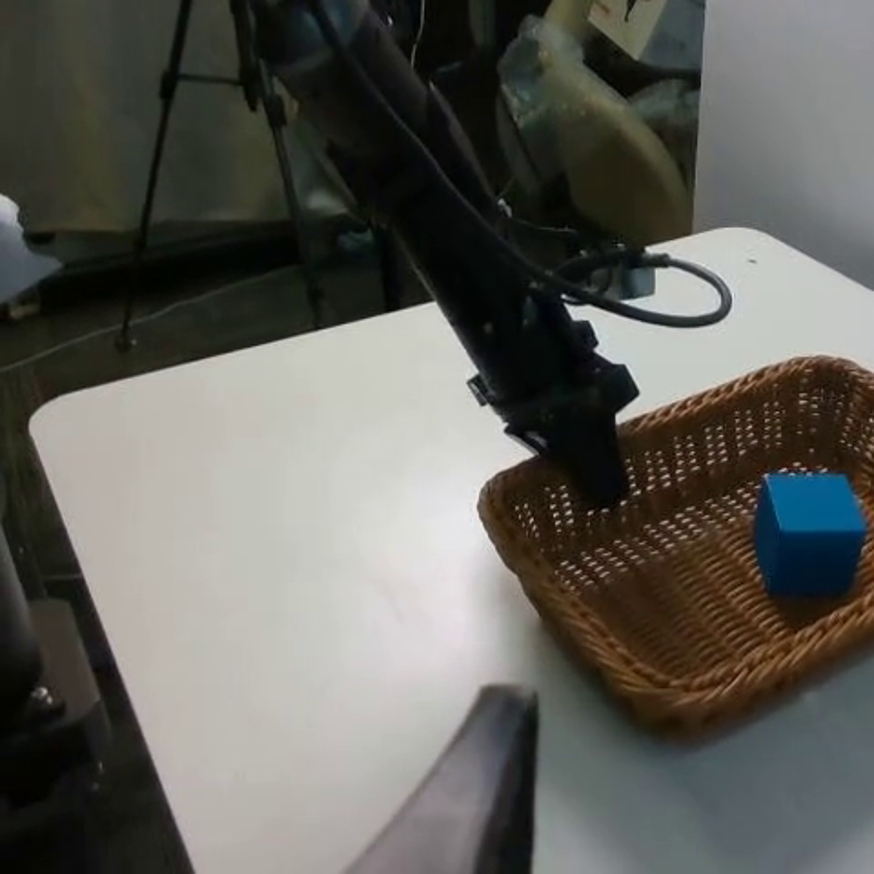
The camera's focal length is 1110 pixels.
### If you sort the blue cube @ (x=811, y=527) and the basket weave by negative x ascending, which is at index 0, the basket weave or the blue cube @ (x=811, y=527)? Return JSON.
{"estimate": "the blue cube"}

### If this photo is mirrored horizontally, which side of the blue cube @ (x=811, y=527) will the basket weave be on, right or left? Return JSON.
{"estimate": "right"}

